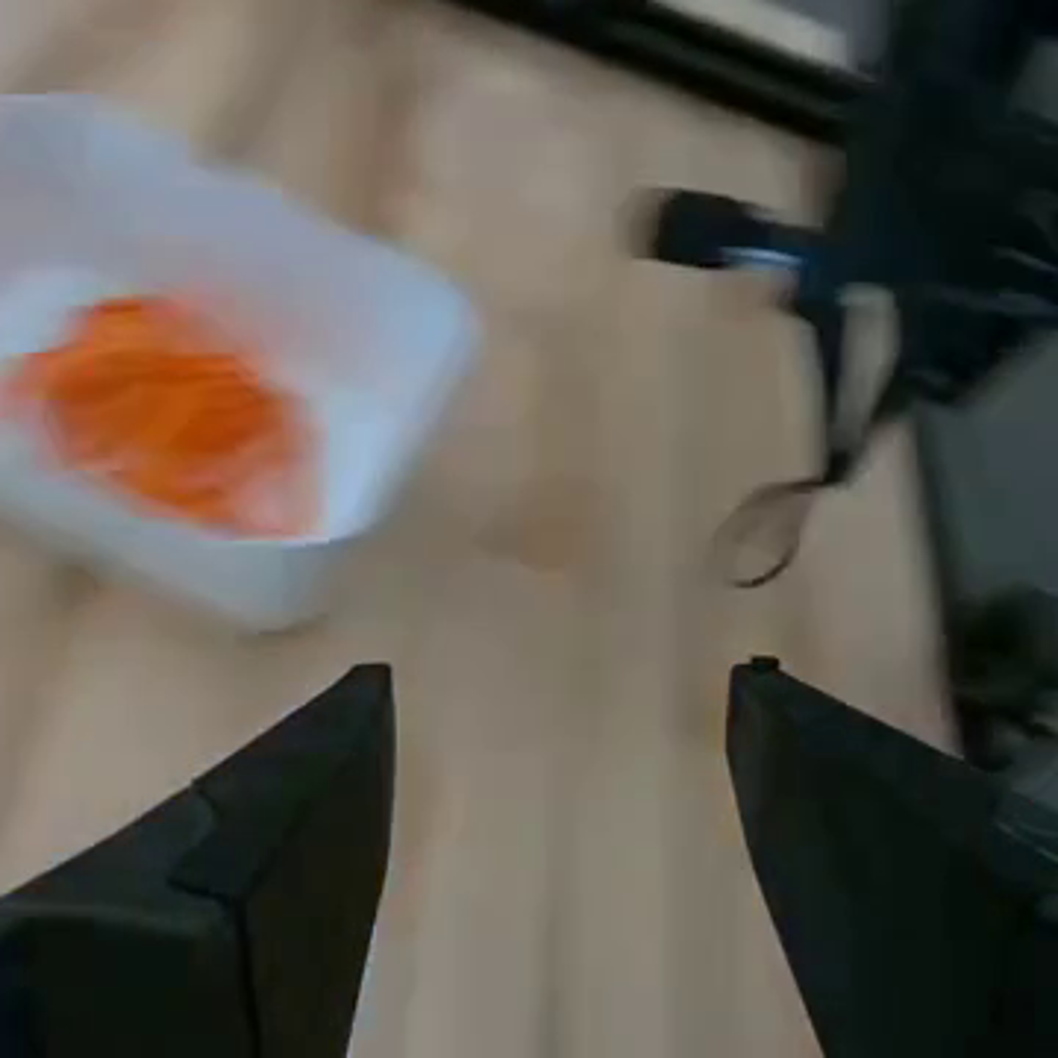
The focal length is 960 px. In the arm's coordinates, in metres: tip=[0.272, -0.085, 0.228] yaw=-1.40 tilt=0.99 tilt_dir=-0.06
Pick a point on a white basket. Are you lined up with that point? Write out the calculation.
White basket: at (63, 210)
Going straight down, the gripper lands at: (268, 1006)
Gap right in the picture ≈ -0.127 m
Gap up in the picture ≈ 0.286 m
Picture right, in the arm's axes = (cos(yaw), sin(yaw)) = (cos(-1.40), sin(-1.40)) = (0.170, -0.985)
Picture up, in the arm's axes = (-sin(yaw), cos(yaw)) = (0.985, 0.170)
Move = gap right * picture right + gap up * picture up = -0.127 * (0.170, -0.985) + 0.286 * (0.985, 0.170) = (0.260, 0.174) m
Goal = tip + move = (0.272, -0.085) + (0.260, 0.174) = (0.532, 0.089) m
Length of the move = sqrt(0.260^2 + 0.174^2) = 0.313 m
Lined up (within 0.02 m)? 0.313 >= 0.02, so no
